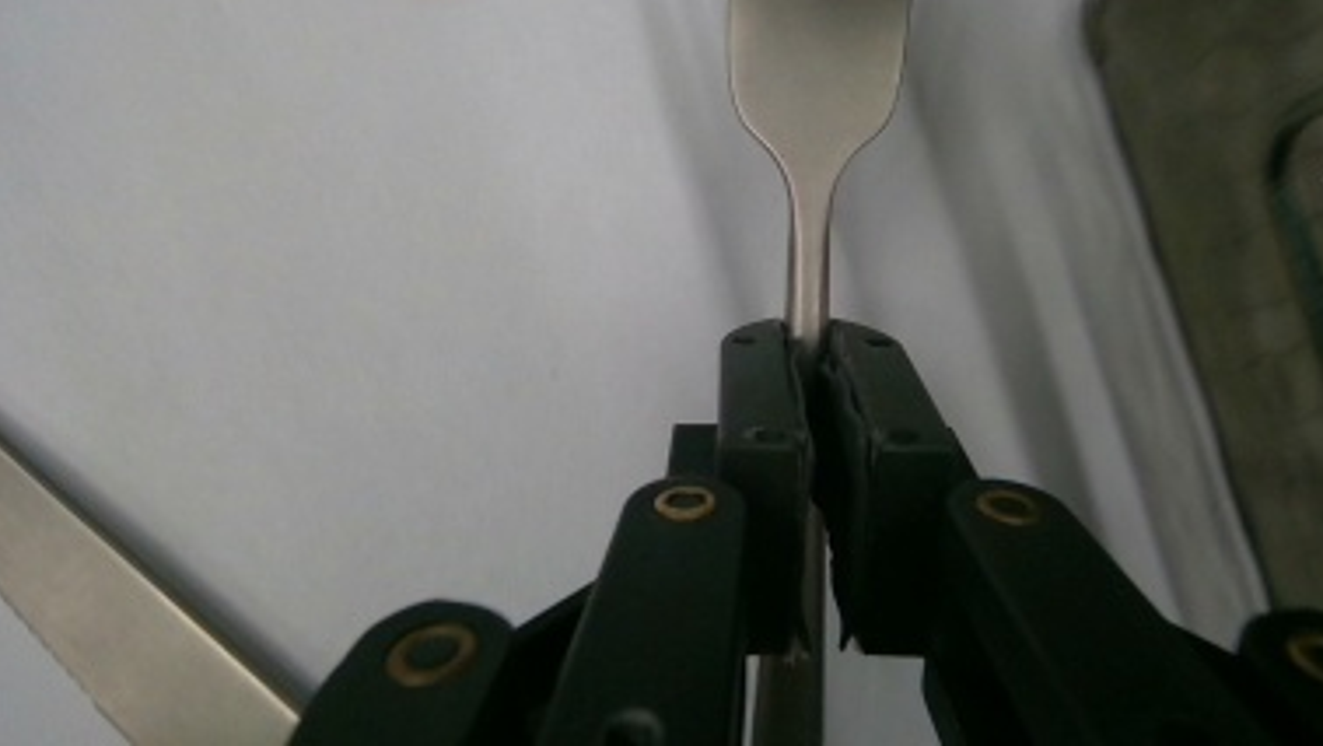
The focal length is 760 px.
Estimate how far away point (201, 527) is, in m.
0.121
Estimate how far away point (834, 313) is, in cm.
12.7
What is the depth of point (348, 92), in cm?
12.2
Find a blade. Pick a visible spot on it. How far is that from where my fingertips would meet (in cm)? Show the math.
Where the fingertips would meet: at (787, 370), depth ≈ 11.2 cm
Blade: at (162, 677), depth ≈ 12.1 cm
Forward = object depth − fingertip depth = 12.1 − 11.2 = 0.9 cm
Right of the fingertips ≈ -9.9 cm
Down from the fingertips ≈ 5.0 cm
Total distance = √(forward² + right² + down²) = √(0.9² + (-9.9)² + 5.0²) = 11.1 cm
